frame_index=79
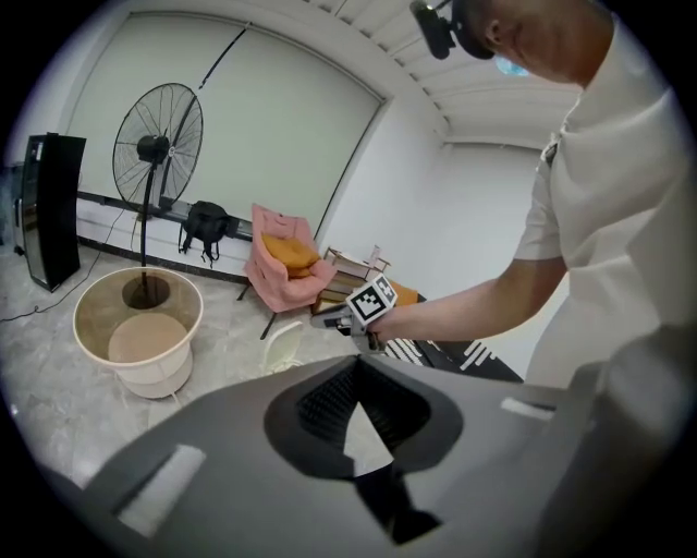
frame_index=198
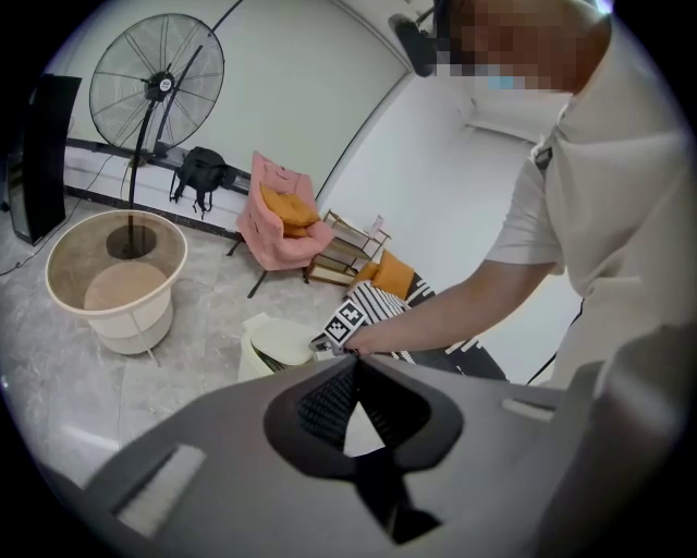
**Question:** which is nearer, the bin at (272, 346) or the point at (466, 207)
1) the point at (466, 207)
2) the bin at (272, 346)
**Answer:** 2

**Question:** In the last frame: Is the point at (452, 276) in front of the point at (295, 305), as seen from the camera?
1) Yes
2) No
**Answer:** 2

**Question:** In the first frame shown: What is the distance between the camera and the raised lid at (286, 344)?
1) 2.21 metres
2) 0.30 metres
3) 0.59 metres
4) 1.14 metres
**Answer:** 3

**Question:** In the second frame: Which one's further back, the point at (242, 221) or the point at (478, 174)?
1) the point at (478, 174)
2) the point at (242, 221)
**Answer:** 1

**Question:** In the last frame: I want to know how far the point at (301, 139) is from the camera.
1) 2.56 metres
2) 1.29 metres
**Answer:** 2

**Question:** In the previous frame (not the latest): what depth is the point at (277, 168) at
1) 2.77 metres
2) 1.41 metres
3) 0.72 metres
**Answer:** 2

